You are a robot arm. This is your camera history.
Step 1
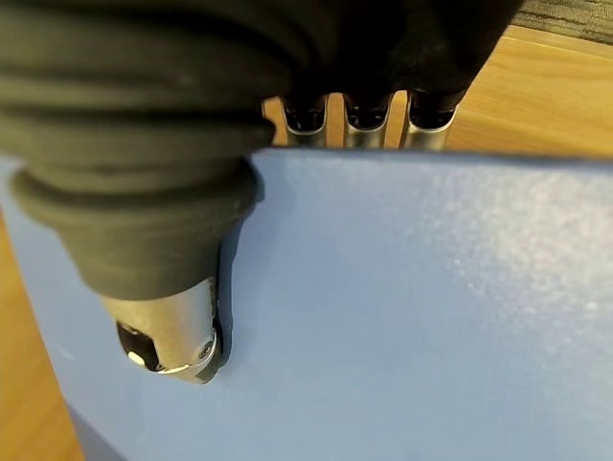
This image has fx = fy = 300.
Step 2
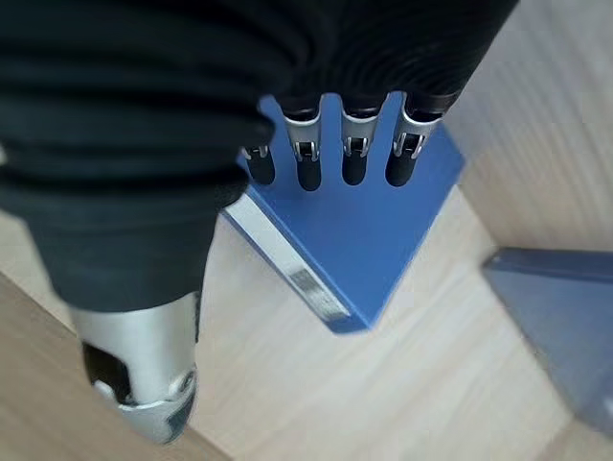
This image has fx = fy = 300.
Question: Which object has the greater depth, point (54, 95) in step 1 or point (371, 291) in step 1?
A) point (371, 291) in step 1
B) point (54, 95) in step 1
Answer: A) point (371, 291) in step 1

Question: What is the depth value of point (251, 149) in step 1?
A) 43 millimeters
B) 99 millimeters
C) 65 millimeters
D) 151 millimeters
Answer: C) 65 millimeters

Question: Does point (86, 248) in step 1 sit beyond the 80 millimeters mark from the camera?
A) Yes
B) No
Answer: B) No

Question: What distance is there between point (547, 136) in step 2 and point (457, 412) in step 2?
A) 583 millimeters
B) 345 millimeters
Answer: B) 345 millimeters

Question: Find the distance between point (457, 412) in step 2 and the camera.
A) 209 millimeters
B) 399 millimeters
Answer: B) 399 millimeters

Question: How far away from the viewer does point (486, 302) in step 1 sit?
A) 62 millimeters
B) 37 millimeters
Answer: A) 62 millimeters

